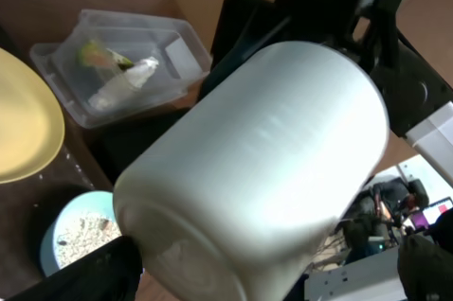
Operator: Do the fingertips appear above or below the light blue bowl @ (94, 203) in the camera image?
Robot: The fingertips appear below the light blue bowl @ (94, 203) in the camera image.
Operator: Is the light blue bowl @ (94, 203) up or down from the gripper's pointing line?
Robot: To aim directly at the light blue bowl @ (94, 203), the end effector must shift, in its own frame, down.
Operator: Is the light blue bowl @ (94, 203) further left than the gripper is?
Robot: Yes
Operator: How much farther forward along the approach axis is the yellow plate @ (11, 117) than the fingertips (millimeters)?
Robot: Only counting the approach direction, the yellow plate @ (11, 117) is forward of the fingertip plane by 265 mm.
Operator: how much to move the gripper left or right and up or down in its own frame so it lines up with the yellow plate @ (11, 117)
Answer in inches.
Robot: In the tool frame, pointing the fingers straight at the yellow plate @ (11, 117) calls for a shift of 11.8 in left and 2.3 in down.
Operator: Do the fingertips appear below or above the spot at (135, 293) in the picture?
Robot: In the picture, the fingertips are above the spot at (135, 293).
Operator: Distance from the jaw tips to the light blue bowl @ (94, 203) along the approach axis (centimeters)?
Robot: The remaining forward travel before the fingers are even with the light blue bowl @ (94, 203) is 23.7 cm.
